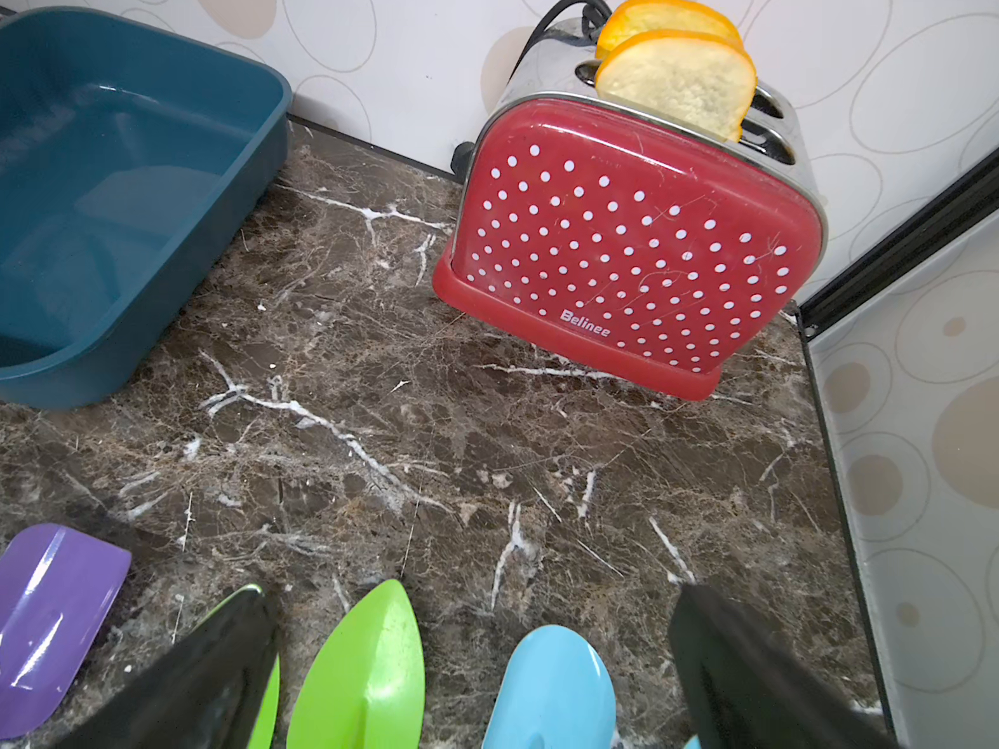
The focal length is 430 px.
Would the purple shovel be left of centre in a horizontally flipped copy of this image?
no
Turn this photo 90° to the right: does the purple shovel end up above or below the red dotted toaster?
above
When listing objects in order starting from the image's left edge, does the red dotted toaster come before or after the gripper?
after
